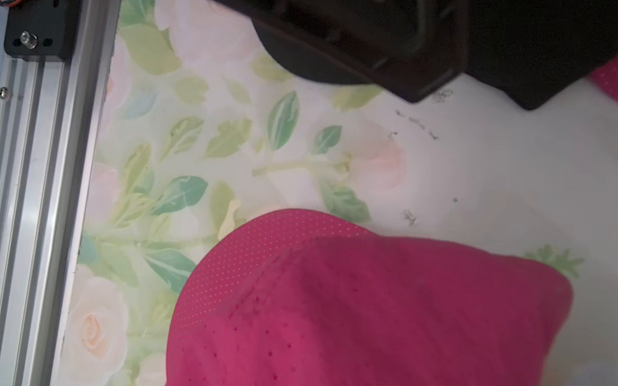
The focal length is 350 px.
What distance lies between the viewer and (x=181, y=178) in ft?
0.83

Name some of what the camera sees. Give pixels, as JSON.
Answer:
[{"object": "fabric", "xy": [354, 354]}]

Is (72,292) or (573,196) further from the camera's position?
(72,292)

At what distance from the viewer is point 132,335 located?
0.24 m

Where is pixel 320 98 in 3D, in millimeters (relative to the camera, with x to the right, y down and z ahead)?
(5, -57, 247)

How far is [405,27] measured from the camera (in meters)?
0.10

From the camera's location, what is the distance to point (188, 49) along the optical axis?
0.885ft

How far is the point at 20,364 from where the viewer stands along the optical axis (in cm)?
24.8

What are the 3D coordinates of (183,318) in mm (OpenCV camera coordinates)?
(-88, 82, 224)

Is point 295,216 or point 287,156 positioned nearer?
point 295,216

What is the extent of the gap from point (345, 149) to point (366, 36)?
0.484 ft

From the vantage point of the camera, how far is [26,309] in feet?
0.84

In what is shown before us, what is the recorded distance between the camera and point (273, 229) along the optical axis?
0.734 feet

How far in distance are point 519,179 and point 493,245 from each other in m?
0.04

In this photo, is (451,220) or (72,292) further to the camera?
(72,292)

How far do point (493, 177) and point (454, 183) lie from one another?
0.066 feet

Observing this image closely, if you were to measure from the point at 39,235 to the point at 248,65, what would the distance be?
0.22 m

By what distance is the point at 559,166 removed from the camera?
0.725 feet
